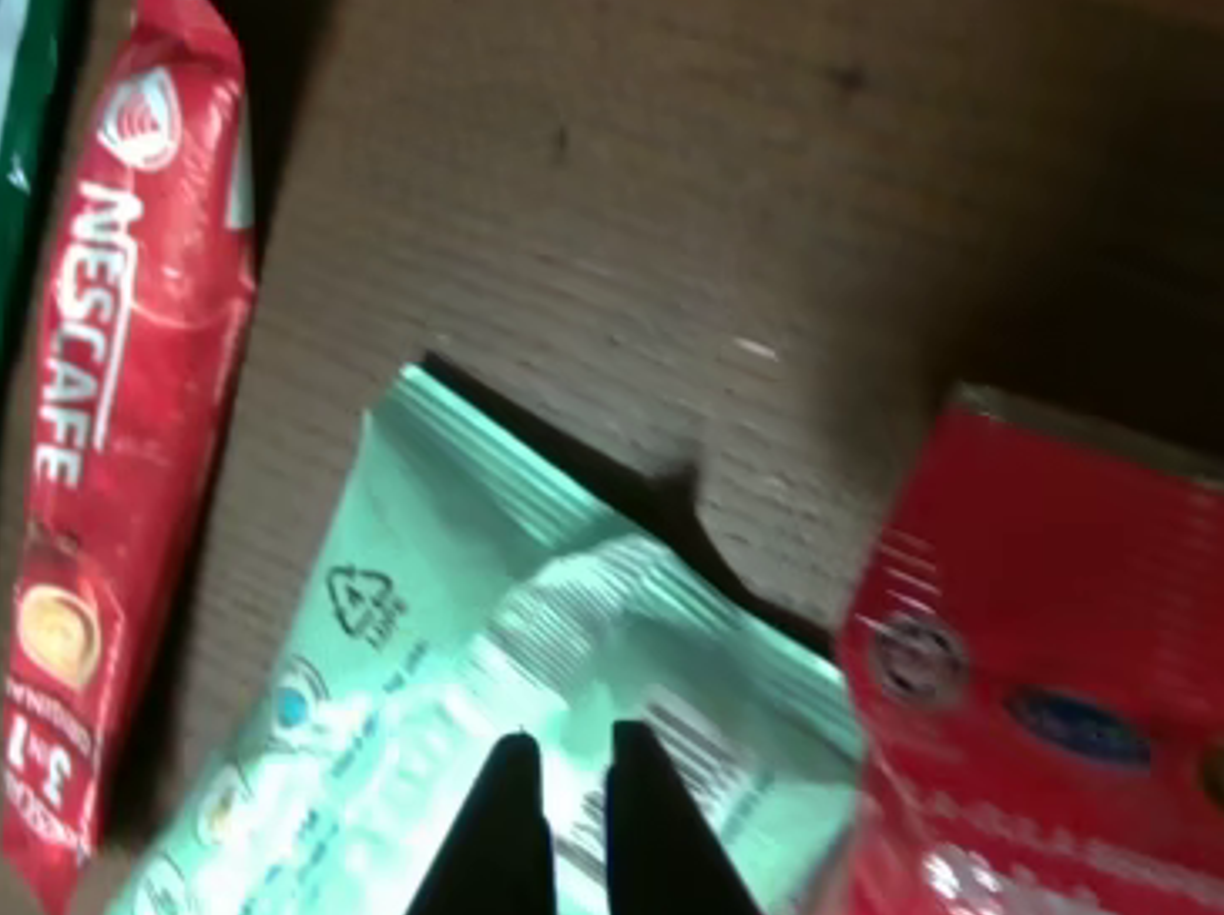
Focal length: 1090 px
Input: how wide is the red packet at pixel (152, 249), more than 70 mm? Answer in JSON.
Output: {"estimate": false}
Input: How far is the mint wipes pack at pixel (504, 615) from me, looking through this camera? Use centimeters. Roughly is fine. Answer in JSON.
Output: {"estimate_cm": 14}
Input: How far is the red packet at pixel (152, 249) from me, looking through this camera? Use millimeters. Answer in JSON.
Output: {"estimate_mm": 157}
